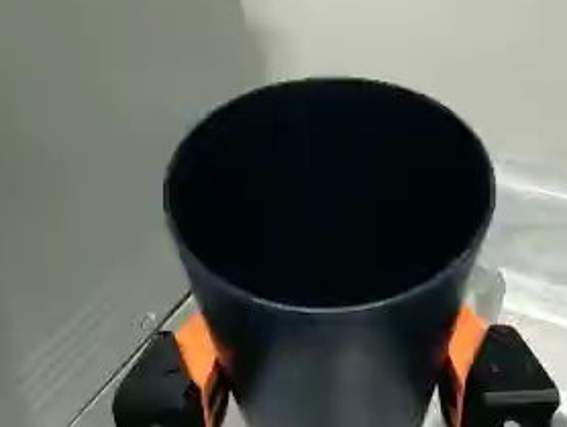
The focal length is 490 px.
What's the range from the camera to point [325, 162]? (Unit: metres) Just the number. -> 0.158
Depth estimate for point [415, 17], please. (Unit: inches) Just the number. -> 15.0
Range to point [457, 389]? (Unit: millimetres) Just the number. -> 133
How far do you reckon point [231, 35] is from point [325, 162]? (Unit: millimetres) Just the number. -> 247
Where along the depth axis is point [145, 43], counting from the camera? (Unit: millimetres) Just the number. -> 304
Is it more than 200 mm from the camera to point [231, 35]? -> Yep.
